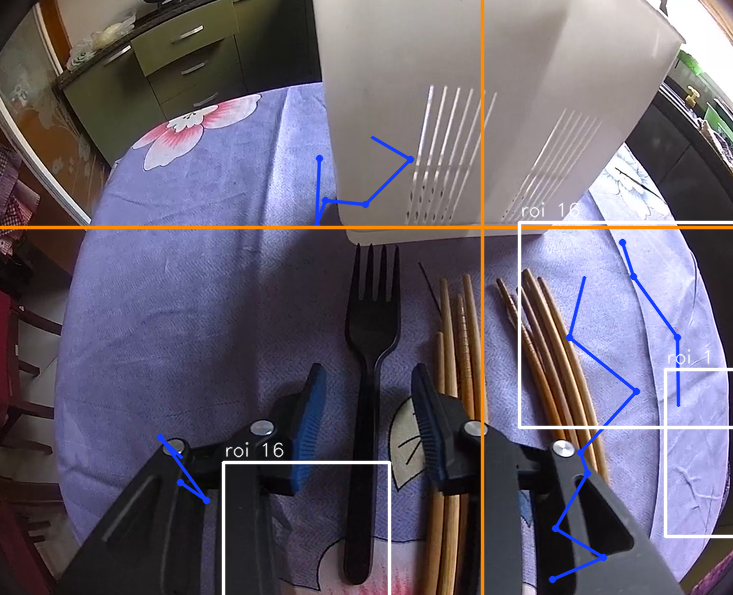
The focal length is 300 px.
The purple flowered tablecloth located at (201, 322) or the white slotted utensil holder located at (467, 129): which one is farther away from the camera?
the purple flowered tablecloth
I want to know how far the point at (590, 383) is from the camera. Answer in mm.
128mm
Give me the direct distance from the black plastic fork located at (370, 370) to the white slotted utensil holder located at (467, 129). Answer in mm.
105mm
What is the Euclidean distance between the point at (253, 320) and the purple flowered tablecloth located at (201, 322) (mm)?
32mm
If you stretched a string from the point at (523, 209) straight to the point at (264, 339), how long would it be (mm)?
147mm
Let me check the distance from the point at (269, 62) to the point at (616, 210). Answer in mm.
1713mm
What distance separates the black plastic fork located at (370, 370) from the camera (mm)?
128mm
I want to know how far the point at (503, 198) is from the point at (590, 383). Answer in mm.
114mm
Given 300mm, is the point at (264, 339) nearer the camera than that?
yes
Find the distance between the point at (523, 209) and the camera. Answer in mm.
135mm
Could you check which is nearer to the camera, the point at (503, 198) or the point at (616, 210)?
the point at (503, 198)
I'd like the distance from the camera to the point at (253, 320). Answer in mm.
142mm
